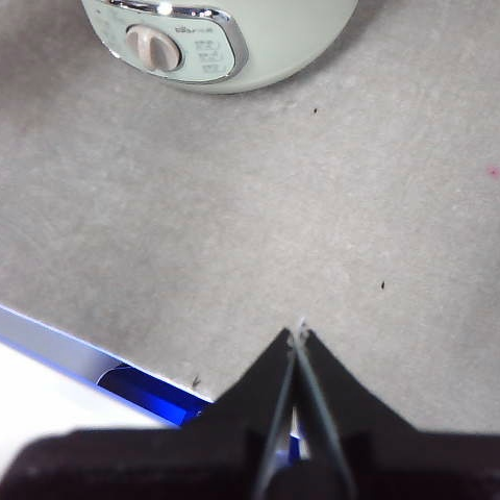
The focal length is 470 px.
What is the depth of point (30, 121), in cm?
43.3
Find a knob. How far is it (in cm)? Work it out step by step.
Location: (152, 46)
Opposite edges: (138, 58), (167, 36)
Apparent span = √((167 − 138)² + (58 − 36)²) = 36 px
Actual span ≈ 2.7 cm
Distance = focal length × actual span / apparent span = 470 × 2.7 / 36 = 35.2 cm
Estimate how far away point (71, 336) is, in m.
0.38
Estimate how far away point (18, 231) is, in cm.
40.3
